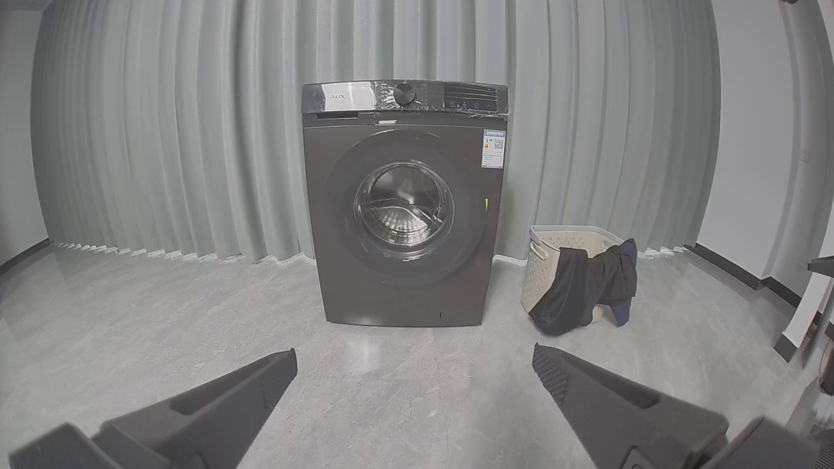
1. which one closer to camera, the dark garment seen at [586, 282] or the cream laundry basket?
The dark garment
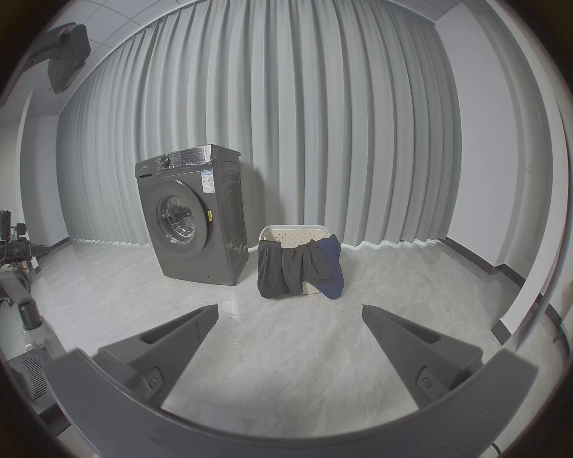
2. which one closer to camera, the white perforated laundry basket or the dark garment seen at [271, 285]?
The dark garment
